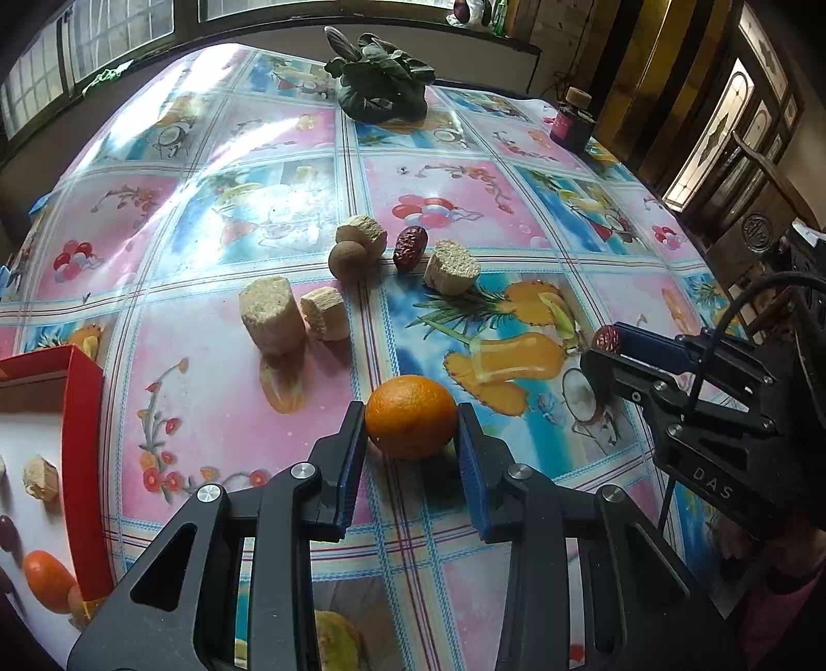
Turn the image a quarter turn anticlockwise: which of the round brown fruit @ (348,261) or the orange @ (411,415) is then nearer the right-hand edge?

The orange

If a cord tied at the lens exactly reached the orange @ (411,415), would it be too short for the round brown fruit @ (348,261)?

Yes

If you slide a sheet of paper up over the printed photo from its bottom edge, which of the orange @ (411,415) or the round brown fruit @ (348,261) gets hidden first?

The orange

